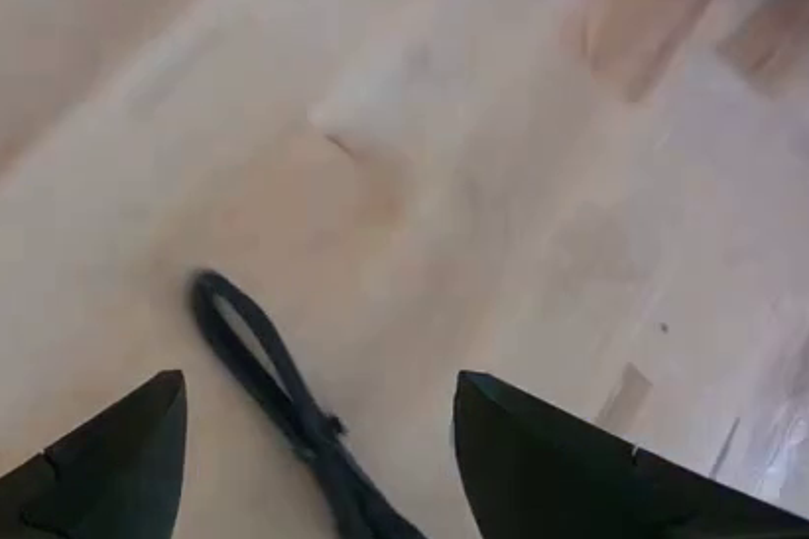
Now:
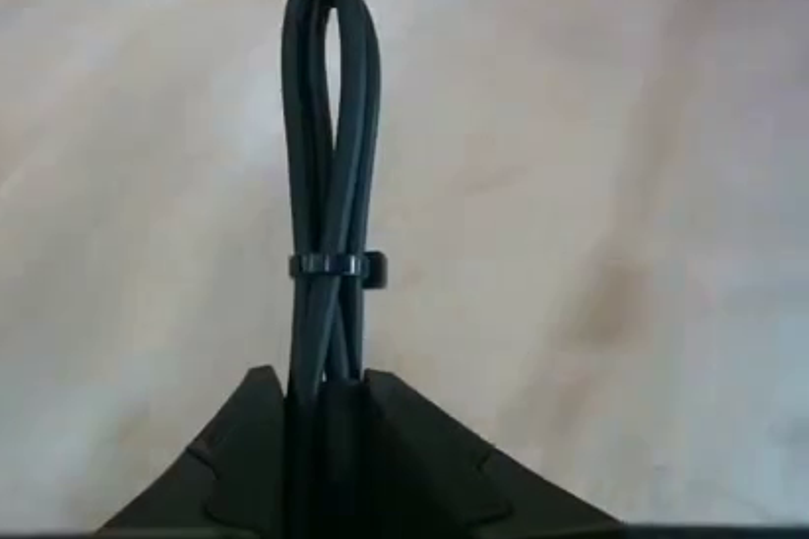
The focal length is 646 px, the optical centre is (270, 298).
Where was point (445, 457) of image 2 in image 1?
on the gripper
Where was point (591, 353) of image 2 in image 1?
[787, 413]
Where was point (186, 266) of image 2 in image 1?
[524, 305]
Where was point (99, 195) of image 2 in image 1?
[471, 243]
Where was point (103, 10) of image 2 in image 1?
[477, 96]
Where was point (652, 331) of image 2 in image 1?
out of view
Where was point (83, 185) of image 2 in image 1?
[462, 234]
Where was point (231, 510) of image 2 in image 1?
on the gripper
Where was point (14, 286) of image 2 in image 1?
[418, 303]
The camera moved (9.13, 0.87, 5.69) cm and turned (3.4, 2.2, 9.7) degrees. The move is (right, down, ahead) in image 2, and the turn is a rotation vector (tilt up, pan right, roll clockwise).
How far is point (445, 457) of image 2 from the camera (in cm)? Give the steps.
Match in image 1: it moves with the camera, so can't triangulate
Depth by eye ~ 7.4 cm
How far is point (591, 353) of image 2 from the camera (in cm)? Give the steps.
Match in image 1: (787, 413)
Lens distortion: small
Without the rotation = (787, 413) rotated by (-3.4, -2.2, -9.7) degrees = (766, 363)
Shift in x = 766 - 591 = 175 px
Pixels from centre = 766 - 270 = 496 px
Depth = (focal length * move right - pixels from centre * move ahead) / shift = (646 * 9.13 - 496 * 5.69) / 175 = (5897.98 - 2822.24) / 175 = 3075.74 / 175 = 17.6 cm
